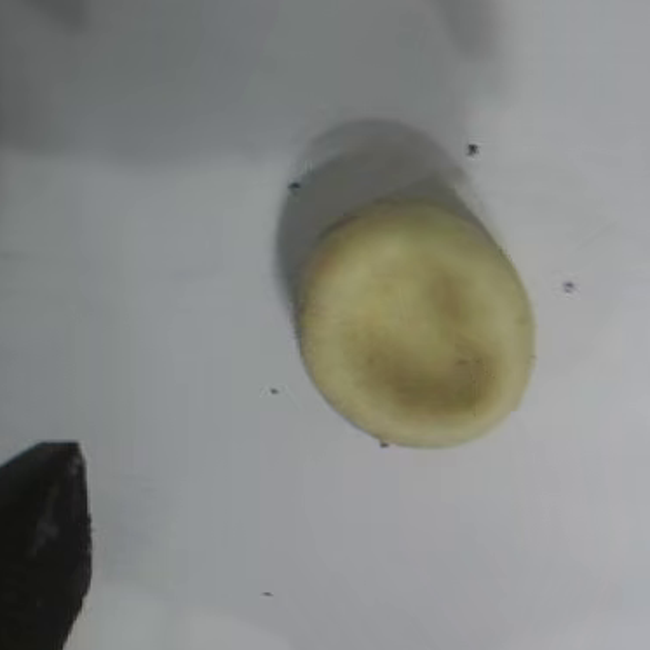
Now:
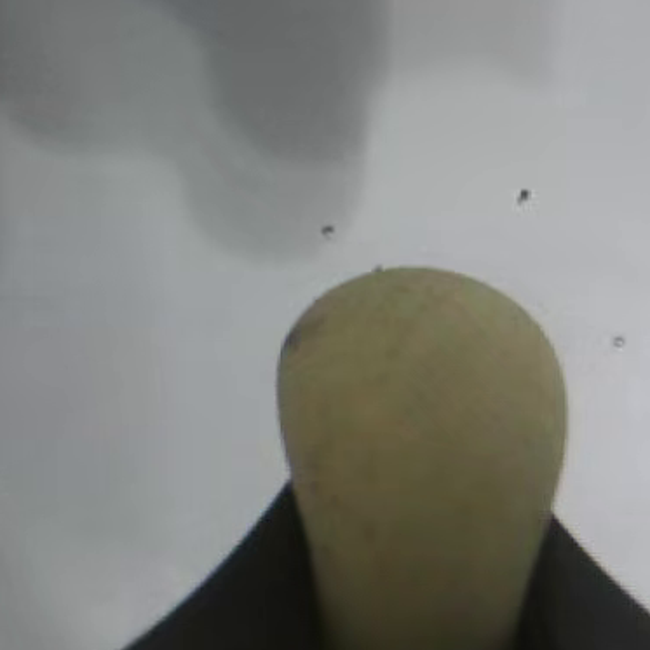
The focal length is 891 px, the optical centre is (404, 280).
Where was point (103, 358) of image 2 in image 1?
[71, 308]
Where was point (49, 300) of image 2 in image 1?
[20, 254]
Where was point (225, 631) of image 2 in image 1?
on the gripper
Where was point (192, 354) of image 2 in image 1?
[153, 302]
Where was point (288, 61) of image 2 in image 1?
[231, 23]
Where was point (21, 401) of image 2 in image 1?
out of view
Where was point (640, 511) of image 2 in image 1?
[577, 441]
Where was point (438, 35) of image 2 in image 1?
out of view
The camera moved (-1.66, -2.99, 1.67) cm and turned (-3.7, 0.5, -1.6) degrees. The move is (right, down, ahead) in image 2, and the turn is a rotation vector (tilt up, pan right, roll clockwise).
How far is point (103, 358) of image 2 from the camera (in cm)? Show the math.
Same point in image 1: (71, 308)
Lens distortion: small
With the camera's turn undone = (71, 308) rotated by (3.7, -0.5, 1.6) degrees = (62, 241)
Parallax in y = 241 - 358 = -117 px
Pixels from centre = 241 - 280 = -39 px
Depth = (focal length × move down - pixels from centre × move ahead) / parallax = (891 × (-2.99) - (-39) × 1.67) / (-117) = (-2664.09 - (-65.13)) / (-117) = -2598.96 / (-117) = 22.2 cm
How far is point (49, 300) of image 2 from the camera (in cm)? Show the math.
Same point in image 1: (20, 254)
Lens distortion: small
With the camera's turn undone = (20, 254) rotated by (3.7, -0.5, 1.6) degrees = (11, 185)
Parallax in y = 185 - 300 = -115 px
Pixels from centre = 185 - 280 = -95 px
Depth = (focal length × move down - pixels from centre × move ahead) / parallax = (891 × (-2.99) - (-95) × 1.67) / (-115) = (-2664.09 - (-158.65)) / (-115) = -2505.44 / (-115) = 21.8 cm
